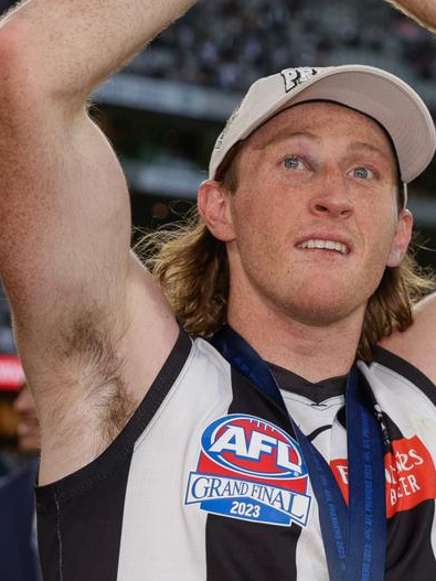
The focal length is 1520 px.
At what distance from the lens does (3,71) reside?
2.11m

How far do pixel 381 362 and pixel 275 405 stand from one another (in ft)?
1.09

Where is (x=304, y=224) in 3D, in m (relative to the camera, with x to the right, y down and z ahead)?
(0.13, -0.10, 2.37)

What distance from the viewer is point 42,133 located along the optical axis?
2.12 m

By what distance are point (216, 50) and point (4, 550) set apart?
104 feet

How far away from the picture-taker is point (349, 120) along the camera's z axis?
2.50 meters

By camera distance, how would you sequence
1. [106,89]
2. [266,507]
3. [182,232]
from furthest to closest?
[106,89], [182,232], [266,507]

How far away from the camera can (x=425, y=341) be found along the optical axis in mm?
2601

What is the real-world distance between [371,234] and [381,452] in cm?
36

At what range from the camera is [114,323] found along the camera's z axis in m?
2.23

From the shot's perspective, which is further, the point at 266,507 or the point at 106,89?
the point at 106,89

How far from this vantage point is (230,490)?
7.03 feet

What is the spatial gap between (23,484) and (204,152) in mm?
32992

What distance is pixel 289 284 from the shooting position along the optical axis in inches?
93.0

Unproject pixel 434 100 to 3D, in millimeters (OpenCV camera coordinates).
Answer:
(5160, -4520, 36473)

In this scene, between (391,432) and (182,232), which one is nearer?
(391,432)

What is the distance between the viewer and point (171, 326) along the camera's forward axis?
2.35m

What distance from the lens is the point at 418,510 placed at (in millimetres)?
2252

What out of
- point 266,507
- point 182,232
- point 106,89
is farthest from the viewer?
point 106,89

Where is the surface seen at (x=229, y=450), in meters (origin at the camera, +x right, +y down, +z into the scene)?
(0.02, 0.23, 2.18)

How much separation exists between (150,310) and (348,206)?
0.35 metres

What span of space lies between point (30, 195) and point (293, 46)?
3469cm
